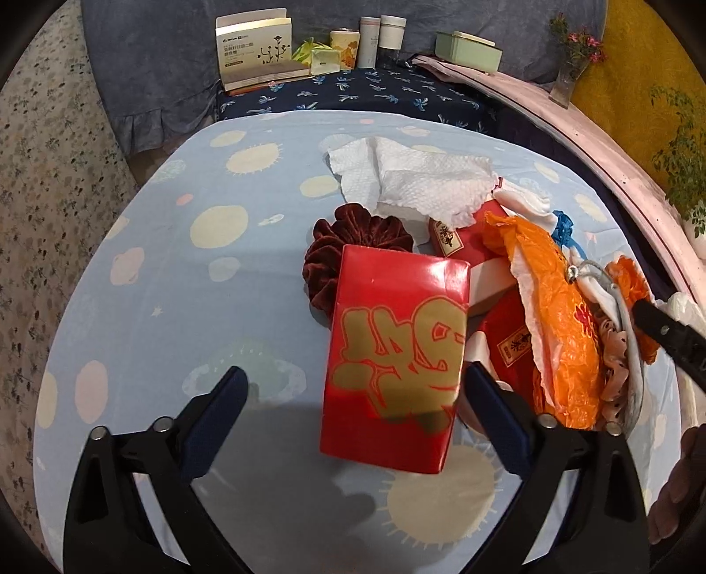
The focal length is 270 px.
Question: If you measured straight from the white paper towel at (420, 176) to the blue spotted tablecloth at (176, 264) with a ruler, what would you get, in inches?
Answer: The distance is about 7.5 in.

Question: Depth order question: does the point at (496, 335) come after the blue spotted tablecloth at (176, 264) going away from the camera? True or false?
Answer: False

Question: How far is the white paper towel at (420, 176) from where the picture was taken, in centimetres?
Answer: I'd say 17.2 cm.

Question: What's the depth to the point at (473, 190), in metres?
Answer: Somewhere near 0.163 m.

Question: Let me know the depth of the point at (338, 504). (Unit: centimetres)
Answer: Close to 10.2 cm.

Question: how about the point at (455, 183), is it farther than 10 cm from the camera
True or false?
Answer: True

